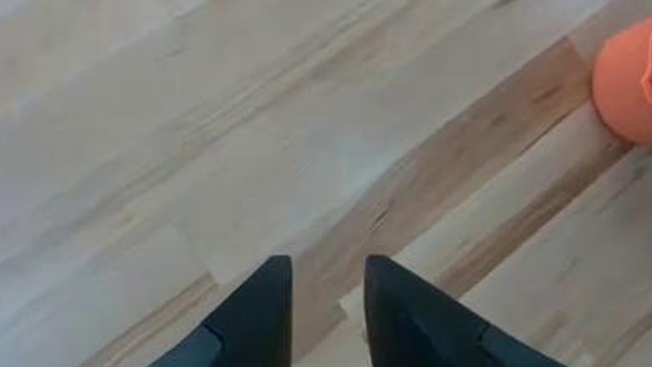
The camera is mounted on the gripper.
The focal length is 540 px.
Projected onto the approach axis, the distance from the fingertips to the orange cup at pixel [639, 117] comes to 0.220 metres.
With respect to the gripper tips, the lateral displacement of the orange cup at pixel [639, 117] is 0.201 metres to the right.
